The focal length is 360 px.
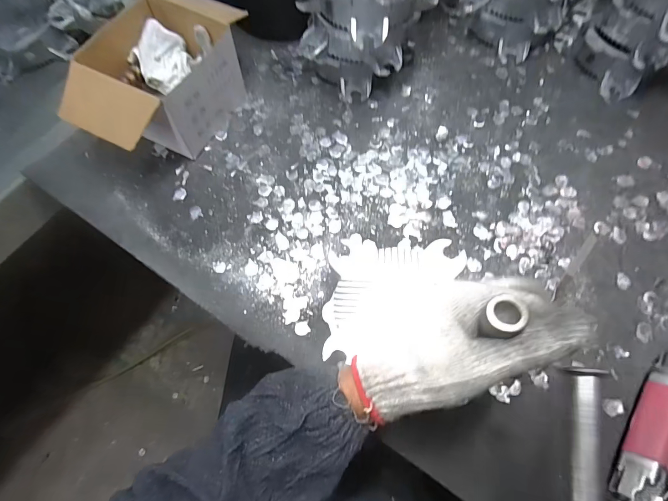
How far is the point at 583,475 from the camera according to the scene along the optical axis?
22.4 cm

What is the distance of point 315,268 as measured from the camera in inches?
16.09

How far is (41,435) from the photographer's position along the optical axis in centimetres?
105.9

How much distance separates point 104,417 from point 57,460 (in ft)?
0.687

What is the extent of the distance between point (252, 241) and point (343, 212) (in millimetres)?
115

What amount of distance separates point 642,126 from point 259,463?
0.600m

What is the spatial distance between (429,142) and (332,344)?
0.987 feet

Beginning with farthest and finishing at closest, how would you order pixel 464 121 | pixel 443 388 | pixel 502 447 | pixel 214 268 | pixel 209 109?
1. pixel 464 121
2. pixel 209 109
3. pixel 214 268
4. pixel 502 447
5. pixel 443 388

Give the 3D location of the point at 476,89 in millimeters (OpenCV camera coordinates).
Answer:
(198, -224, 523)

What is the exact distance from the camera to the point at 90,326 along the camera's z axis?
130.5 cm

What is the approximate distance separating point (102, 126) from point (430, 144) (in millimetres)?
392

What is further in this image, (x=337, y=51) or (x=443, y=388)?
(x=337, y=51)

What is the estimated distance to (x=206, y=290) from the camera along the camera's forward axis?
15.61 inches

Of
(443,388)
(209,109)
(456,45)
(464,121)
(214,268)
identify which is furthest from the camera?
(456,45)

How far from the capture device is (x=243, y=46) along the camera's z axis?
554mm

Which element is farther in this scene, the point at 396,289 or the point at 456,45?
the point at 456,45

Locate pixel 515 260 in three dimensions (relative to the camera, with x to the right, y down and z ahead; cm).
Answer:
(20.2, 1.2, 41.7)

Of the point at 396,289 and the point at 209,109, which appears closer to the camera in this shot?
the point at 396,289

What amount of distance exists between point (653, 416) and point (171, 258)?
0.495 metres

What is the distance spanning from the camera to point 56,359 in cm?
122.0

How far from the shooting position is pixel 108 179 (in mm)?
464

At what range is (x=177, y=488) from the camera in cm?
23.8

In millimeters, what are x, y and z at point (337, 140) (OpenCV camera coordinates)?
(3, -145, 484)
